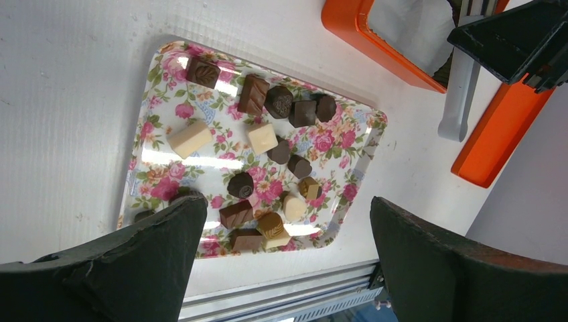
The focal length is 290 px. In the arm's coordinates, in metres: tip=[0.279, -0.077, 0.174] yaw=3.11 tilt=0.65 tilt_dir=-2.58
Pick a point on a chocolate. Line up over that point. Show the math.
Chocolate: pixel (255, 86)
Going straight down, the gripper lands at: (195, 110)
Offset right in the picture ~ 0.054 m
Offset up in the picture ~ 0.017 m
Picture right, in the arm's axes = (cos(yaw), sin(yaw)) = (cos(3.11), sin(3.11)) = (-1.000, 0.032)
Picture up, in the arm's axes = (-sin(yaw), cos(yaw)) = (-0.032, -1.000)
Move = offset right * picture right + offset up * picture up = 0.054 * (-1.000, 0.032) + 0.017 * (-0.032, -1.000) = (-0.055, -0.015) m
Target = tip + move = (0.279, -0.077) + (-0.055, -0.015) = (0.224, -0.092) m
Distance to move = sqrt((-0.055)**2 + (-0.015)**2) = 0.057 m
Lined up to begin with (within 0.02 m)? 0.057 >= 0.02, so no
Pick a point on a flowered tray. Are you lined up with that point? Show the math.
Flowered tray: pixel (336, 143)
Going straight down, the gripper lands at: (195, 110)
Offset right in the picture ~ 0.169 m
Offset up in the picture ~ -0.075 m
Picture right, in the arm's axes = (cos(yaw), sin(yaw)) = (cos(3.11), sin(3.11)) = (-1.000, 0.032)
Picture up, in the arm's axes = (-sin(yaw), cos(yaw)) = (-0.032, -1.000)
Move = offset right * picture right + offset up * picture up = 0.169 * (-1.000, 0.032) + (-0.075) * (-0.032, -1.000) = (-0.167, 0.080) m
Target = tip + move = (0.279, -0.077) + (-0.167, 0.080) = (0.112, 0.003) m
Distance to move = sqrt((-0.167)**2 + 0.080**2) = 0.185 m
Lined up (within 0.02 m)? 0.185 >= 0.02, so no
